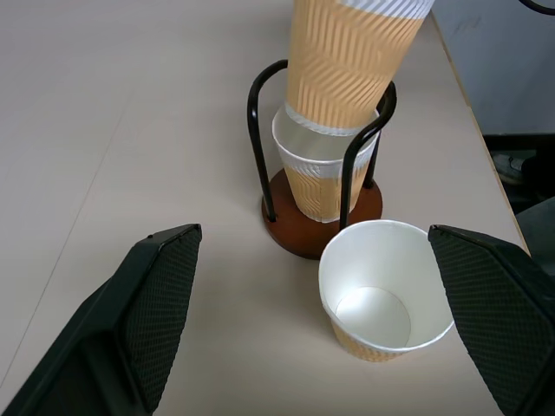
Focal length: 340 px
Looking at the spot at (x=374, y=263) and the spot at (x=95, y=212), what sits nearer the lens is the spot at (x=374, y=263).
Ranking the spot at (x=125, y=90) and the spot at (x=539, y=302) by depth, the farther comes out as the spot at (x=125, y=90).
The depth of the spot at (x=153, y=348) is three inches.
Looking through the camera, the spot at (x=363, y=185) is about twelve inches away.
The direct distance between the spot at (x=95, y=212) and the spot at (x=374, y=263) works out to ten inches.
